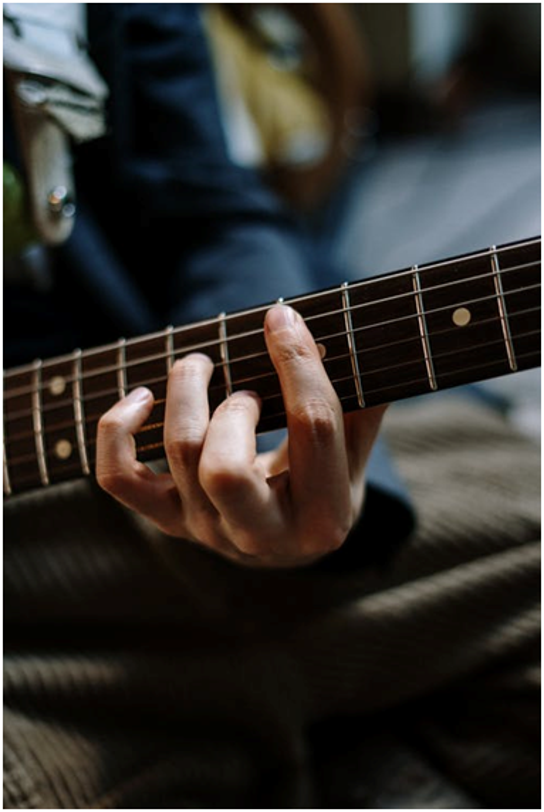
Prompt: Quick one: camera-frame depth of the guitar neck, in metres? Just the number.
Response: 0.530

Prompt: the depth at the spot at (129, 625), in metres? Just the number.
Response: 0.653

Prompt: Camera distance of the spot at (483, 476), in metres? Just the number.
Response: 0.690

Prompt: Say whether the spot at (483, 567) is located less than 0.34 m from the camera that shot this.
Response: no

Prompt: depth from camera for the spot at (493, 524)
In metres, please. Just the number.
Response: 0.653

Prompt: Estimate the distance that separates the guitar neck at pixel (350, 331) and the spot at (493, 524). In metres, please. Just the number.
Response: 0.178

